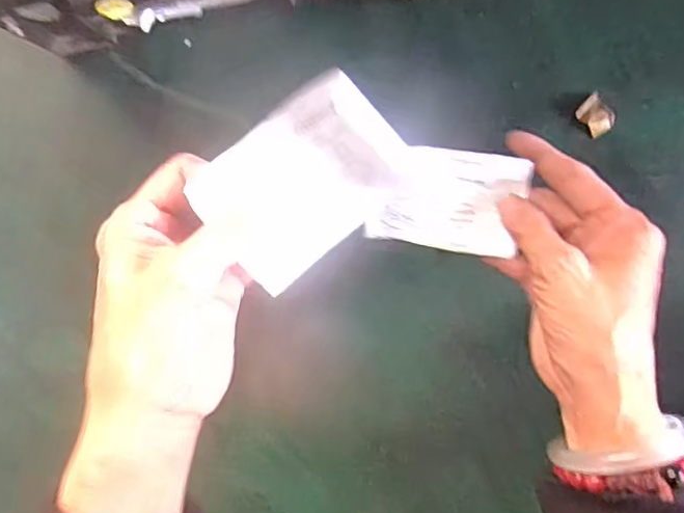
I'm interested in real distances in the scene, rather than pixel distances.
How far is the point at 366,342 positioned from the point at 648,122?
252 millimetres

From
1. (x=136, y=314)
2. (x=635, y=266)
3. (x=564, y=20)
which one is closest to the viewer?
(x=136, y=314)

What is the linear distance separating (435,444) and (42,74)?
1.326ft

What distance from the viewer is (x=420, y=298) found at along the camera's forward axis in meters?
0.444

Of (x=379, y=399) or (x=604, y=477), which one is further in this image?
(x=379, y=399)

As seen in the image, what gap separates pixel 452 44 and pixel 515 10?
47 millimetres

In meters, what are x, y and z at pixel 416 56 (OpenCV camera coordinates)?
(0.054, -0.146, 0.440)

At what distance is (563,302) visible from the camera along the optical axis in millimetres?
277

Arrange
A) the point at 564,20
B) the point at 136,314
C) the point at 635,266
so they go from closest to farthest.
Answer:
1. the point at 136,314
2. the point at 635,266
3. the point at 564,20

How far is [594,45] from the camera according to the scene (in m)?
0.421

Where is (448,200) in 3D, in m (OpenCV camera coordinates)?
(0.059, -0.031, 0.333)

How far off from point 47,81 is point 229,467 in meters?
0.325

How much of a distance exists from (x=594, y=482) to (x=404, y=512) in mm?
207

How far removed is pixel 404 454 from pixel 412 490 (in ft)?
0.088

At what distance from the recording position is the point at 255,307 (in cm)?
45.4

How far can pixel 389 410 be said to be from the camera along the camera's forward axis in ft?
1.477

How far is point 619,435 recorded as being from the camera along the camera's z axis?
0.866 feet

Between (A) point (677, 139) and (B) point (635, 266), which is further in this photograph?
(A) point (677, 139)

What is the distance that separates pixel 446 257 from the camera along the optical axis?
1.427ft

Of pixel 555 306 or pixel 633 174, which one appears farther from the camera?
pixel 633 174

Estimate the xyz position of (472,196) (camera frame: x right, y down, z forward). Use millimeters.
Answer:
(71, -32, 329)

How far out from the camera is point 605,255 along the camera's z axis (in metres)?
0.279

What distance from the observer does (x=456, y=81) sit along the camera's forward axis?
0.438m
